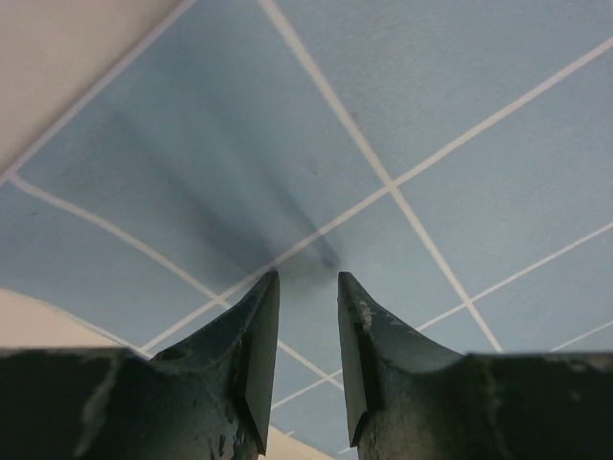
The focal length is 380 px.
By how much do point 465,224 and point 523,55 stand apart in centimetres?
6.2

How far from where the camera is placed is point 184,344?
0.08 meters

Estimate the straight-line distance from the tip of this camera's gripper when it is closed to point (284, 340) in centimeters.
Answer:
4.3

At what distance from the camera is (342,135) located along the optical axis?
115 millimetres

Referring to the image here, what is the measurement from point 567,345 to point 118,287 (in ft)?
0.77

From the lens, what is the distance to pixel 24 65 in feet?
0.30

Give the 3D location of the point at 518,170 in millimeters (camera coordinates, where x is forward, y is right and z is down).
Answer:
(133, 74, -21)

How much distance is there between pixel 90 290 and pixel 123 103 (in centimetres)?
7.6

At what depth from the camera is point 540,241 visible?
159 mm

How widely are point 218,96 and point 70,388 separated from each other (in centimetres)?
8.6

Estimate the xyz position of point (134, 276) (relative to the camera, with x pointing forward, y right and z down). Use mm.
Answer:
(138, -66, 18)

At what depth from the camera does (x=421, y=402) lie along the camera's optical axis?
4.6 centimetres

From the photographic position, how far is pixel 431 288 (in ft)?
0.54

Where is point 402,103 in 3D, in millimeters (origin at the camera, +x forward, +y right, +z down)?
(111, 27, -37)

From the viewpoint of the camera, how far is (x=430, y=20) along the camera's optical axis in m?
0.10

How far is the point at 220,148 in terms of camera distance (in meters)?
0.11

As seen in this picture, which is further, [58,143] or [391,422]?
[58,143]

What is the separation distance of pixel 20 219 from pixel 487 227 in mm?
165

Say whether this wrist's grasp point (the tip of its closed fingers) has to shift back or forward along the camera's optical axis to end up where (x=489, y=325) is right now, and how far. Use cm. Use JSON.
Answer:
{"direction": "forward", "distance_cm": 4.0}

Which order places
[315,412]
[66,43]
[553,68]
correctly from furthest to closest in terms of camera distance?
[315,412], [553,68], [66,43]

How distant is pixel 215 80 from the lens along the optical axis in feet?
0.33

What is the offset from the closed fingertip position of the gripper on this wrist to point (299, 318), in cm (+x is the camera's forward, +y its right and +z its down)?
(1.8, -0.3, 2.1)

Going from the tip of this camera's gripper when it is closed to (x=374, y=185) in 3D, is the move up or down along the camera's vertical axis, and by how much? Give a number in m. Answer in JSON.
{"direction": "up", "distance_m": 0.034}

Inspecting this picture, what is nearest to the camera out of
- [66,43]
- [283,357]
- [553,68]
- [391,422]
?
[391,422]

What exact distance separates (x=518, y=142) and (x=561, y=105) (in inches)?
0.64

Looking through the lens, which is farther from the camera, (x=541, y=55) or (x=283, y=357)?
(x=283, y=357)

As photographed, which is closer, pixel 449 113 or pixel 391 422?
pixel 391 422
